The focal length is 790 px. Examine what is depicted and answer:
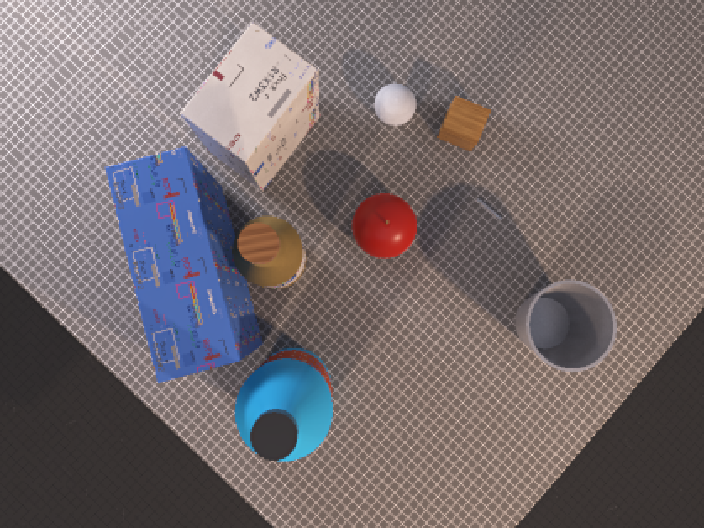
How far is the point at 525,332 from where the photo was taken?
0.738 metres

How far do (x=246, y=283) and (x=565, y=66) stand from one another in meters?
0.406

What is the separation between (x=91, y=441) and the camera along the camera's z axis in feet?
4.988

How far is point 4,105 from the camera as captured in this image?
2.667 ft

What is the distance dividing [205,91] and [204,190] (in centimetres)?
8.2

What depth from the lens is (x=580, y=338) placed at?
0.784 metres

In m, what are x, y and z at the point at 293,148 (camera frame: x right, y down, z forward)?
(-0.060, -0.118, 0.808)

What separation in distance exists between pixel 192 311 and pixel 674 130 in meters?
0.548

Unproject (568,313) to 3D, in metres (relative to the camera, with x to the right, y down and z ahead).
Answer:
(0.221, 0.050, 0.814)

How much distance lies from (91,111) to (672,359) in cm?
121.6

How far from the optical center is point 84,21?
2.689ft

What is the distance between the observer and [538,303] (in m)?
0.817

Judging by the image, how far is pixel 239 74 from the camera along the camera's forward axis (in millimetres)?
647

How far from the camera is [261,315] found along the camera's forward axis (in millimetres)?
812

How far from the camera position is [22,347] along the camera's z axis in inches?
59.99

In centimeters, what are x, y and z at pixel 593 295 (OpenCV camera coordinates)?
(22.3, 2.8, 73.7)
